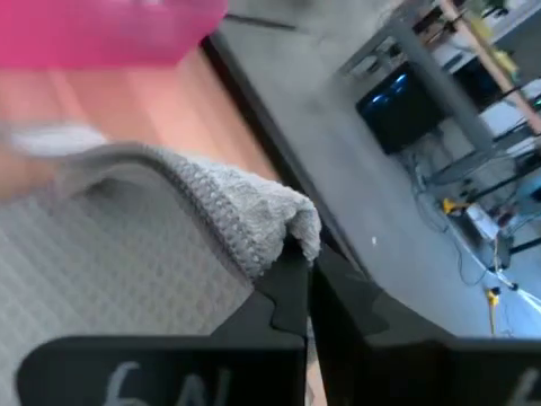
i need the depth for point column 389, row 200
(in metres) No need to be exact. Just the number.
2.2
i need the depth for the grey towel located at column 281, row 230
(in metres) No need to be exact. Just the number.
0.1
i need the depth for point column 52, row 195
(in metres) No need to be exact. Just the number.
0.2
i need the depth for point column 303, row 213
(in metres) No need to be exact. Just the number.
0.1
i need the depth for point column 498, row 212
(in metres) No need to be exact. Just the number.
2.8
i need the depth for point column 414, row 43
(in metres) No need to be exact. Just the number.
2.5
For this image, is point column 416, row 196 less than 1.1 meters away from the camera?
No
